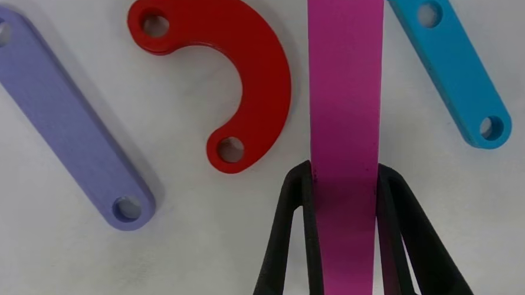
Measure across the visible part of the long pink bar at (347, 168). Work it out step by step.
True span: about 2.0 cm
Edge pixels: (312, 168), (377, 168)
Apparent span = 377 - 312 = 65 px
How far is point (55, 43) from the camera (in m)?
0.14
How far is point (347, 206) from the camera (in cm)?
12.1
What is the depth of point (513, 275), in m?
0.17
